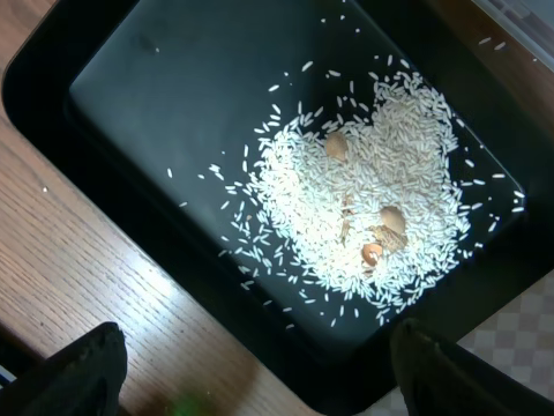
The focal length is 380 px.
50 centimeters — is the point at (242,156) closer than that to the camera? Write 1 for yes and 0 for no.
1
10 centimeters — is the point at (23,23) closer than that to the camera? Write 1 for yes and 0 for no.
0
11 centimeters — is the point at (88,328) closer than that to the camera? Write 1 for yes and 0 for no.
0
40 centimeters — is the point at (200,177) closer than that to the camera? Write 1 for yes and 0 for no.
1
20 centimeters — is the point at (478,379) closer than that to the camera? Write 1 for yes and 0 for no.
1
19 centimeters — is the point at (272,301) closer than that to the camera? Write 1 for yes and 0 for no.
0
